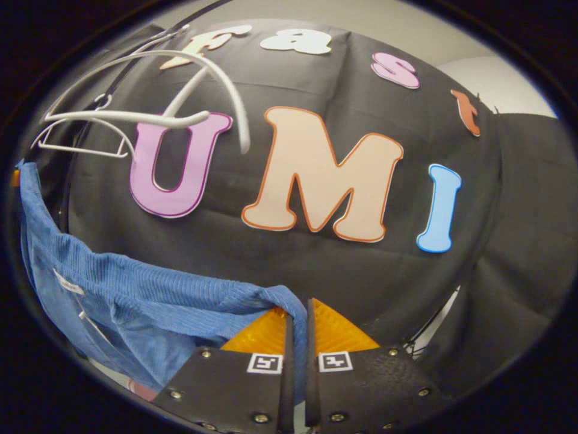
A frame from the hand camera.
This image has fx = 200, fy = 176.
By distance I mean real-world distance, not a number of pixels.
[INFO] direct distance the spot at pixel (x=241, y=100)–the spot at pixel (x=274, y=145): 16.5 cm
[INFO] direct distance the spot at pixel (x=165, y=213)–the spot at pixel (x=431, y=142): 74.1 cm
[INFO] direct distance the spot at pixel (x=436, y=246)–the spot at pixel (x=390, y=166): 30.0 cm
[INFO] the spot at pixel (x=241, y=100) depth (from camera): 36.3 cm
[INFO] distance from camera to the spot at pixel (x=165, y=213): 38.4 cm
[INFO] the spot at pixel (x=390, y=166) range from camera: 40.2 cm
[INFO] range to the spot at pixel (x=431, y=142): 41.3 cm
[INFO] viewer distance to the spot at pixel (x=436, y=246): 43.6 cm
